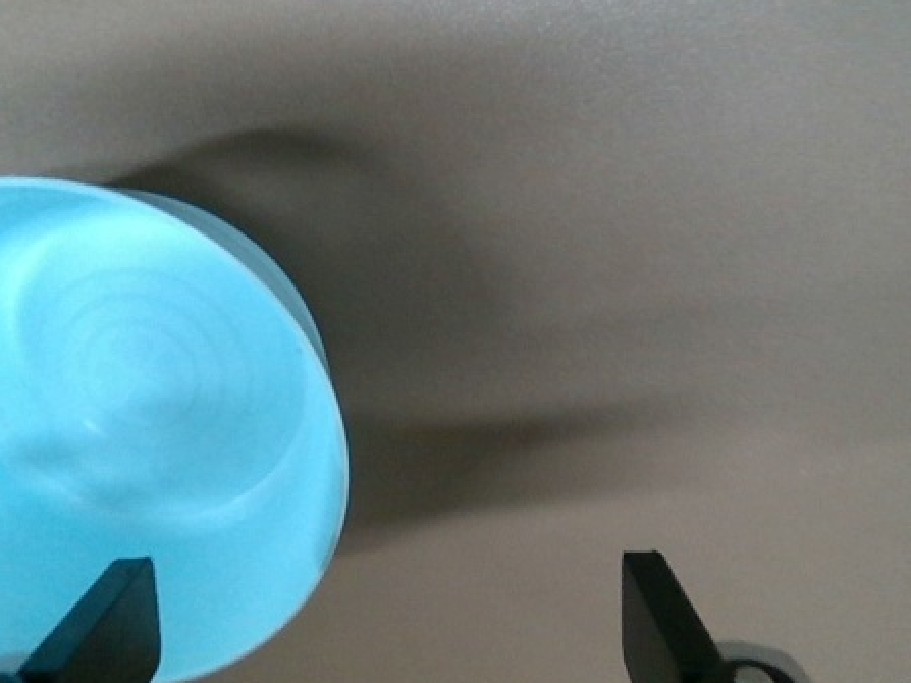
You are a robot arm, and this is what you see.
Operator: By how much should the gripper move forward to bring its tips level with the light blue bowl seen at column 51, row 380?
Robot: 0.049 m.
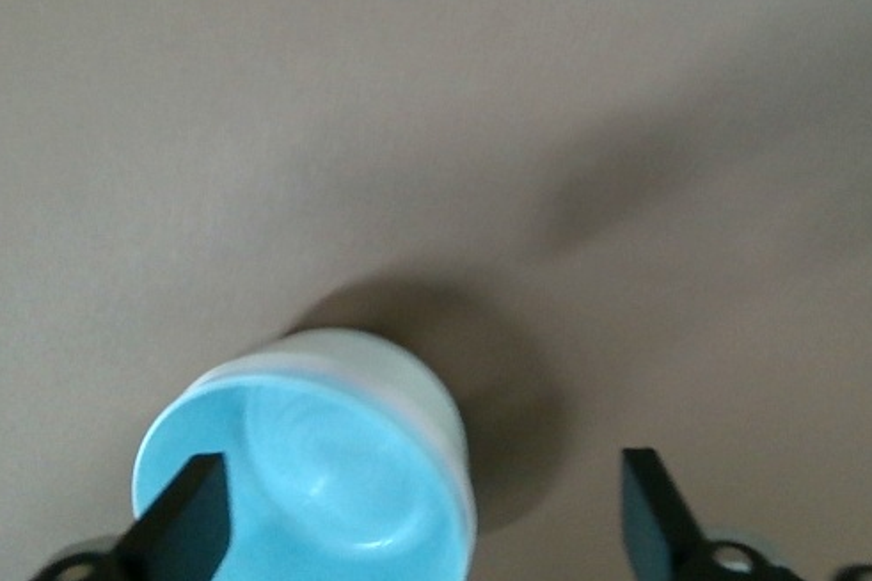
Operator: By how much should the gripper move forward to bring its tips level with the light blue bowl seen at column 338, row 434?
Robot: 0.097 m.
